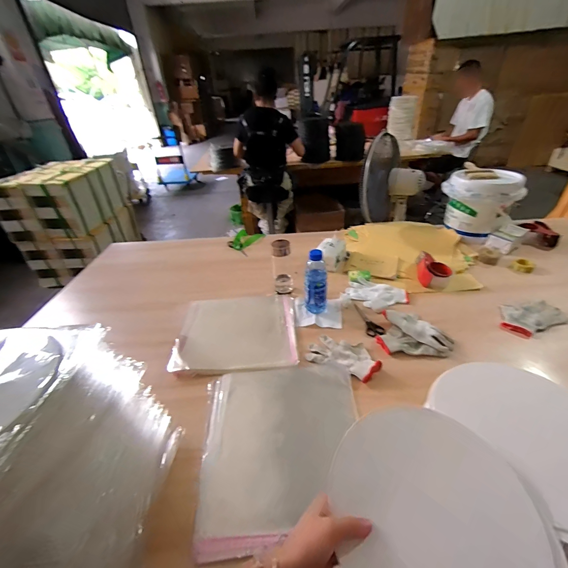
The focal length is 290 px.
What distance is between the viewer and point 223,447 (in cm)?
58.3

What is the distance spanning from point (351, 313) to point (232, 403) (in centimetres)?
44.2

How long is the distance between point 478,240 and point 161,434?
1285mm

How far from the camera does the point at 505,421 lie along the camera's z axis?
444mm

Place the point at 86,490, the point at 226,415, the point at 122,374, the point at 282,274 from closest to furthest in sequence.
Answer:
the point at 86,490
the point at 122,374
the point at 226,415
the point at 282,274

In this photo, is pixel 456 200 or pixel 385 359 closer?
pixel 385 359

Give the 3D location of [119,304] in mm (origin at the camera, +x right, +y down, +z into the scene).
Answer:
(-622, 78, 1084)

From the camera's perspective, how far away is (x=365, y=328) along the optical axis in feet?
2.725

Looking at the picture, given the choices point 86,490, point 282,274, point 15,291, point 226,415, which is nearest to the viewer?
point 86,490

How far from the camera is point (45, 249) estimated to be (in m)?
1.901

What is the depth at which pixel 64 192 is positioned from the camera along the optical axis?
1.767 metres

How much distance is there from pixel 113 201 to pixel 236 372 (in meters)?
2.118

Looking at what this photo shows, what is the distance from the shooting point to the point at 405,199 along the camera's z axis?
54.28 inches

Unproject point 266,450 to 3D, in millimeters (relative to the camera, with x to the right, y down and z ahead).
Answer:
(-35, 335, 577)

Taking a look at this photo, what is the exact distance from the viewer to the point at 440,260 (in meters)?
1.048

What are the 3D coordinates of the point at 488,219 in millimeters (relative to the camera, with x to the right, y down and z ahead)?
(803, -254, 1125)

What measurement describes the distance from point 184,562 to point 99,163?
7.802ft

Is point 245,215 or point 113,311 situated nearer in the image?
point 113,311

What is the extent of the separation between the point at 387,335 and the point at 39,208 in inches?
81.75

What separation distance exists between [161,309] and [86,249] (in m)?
1.356

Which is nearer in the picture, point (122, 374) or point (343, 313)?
point (122, 374)

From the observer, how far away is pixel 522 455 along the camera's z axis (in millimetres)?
407

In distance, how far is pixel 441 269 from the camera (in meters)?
0.957
